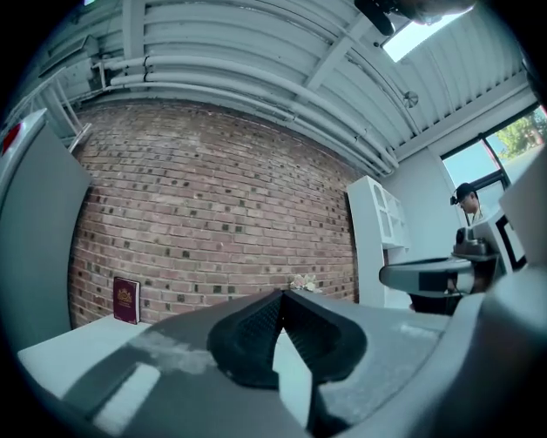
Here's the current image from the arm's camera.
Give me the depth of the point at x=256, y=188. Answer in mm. 896mm
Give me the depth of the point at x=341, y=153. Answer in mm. 1546mm
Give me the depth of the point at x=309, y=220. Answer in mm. 991mm
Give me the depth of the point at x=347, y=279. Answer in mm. 973mm
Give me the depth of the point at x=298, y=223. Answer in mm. 942mm
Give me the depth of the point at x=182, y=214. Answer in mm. 664mm
